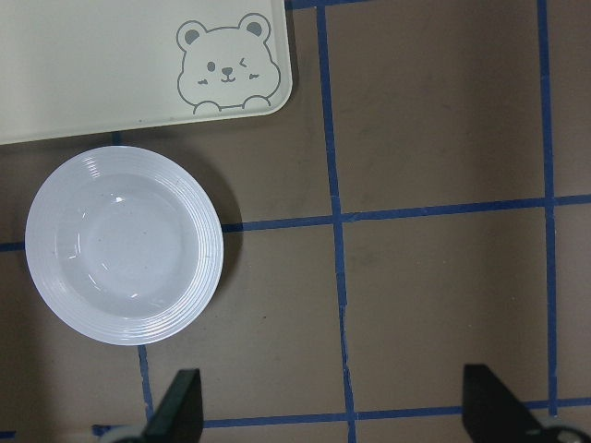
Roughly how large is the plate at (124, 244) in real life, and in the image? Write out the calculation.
Real size ~ 22.3 cm
Edge pixels: (52, 173), (196, 317)
Size in the image = sqrt((196 - 52)**2 + (317 - 173)**2) = 204 px
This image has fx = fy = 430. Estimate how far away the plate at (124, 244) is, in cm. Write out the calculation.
Depth = focal length * real size / size in the image = 430 * 22.3 / 204 = 47.0 cm
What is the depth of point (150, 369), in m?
0.521
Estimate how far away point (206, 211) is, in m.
0.466
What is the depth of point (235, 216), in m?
0.497
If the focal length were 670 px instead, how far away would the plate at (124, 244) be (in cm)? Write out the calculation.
Depth = focal length * real size / size in the image = 670 * 22.3 / 204 = 73.2 cm
